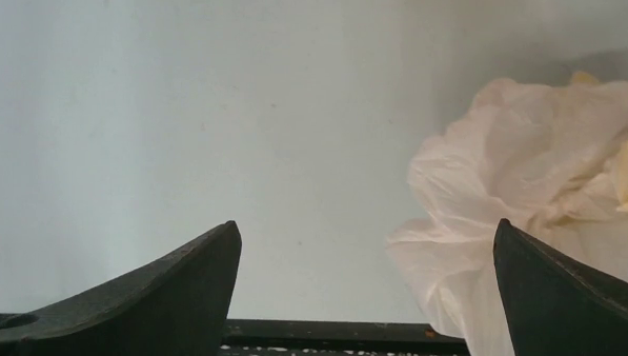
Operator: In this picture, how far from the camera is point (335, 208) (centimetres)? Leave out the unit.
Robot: 50.0
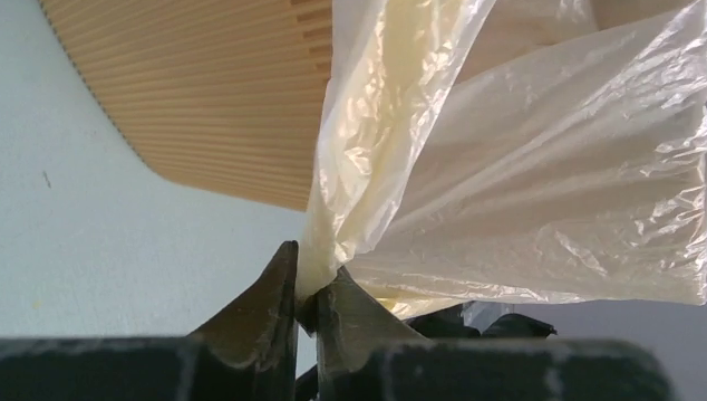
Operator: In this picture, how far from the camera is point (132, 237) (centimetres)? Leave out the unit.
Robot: 31.3
